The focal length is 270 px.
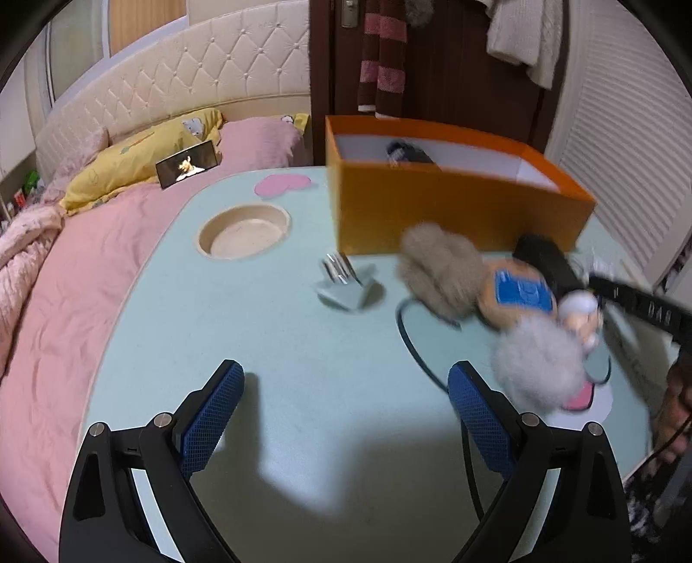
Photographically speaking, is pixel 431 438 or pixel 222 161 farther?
pixel 222 161

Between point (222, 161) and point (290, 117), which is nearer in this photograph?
point (222, 161)

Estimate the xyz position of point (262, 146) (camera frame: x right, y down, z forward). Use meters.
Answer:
(-0.198, -0.350, 0.553)

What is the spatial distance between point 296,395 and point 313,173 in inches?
9.04

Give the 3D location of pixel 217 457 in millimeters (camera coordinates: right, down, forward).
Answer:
(-57, 74, 93)

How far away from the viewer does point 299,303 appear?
15.0 centimetres

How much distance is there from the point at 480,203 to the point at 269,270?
0.143m

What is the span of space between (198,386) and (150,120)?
43.17 inches

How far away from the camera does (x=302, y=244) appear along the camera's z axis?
185 mm

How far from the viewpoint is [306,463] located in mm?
94

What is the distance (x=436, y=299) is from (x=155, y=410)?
6.45 inches

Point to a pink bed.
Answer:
(52, 303)

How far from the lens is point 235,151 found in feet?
1.797

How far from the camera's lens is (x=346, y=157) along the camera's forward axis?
232 mm

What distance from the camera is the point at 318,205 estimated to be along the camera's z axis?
218mm

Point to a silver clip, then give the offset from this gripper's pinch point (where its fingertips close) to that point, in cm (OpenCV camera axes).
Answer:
[345, 278], offset (0.1, -4.2, 1.5)

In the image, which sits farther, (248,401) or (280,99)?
(280,99)

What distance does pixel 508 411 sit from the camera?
0.071 metres

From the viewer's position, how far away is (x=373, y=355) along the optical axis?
129mm
